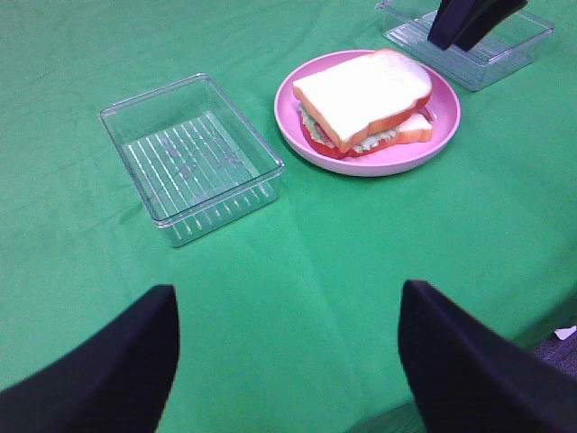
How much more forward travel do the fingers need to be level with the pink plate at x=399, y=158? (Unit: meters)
The axial distance from the jaws to the pink plate at x=399, y=158 is 0.368 meters.

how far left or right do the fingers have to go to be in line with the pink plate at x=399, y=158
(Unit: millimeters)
Relative to the jaws, the side-to-side position of the pink plate at x=399, y=158 is 129 millimeters right.

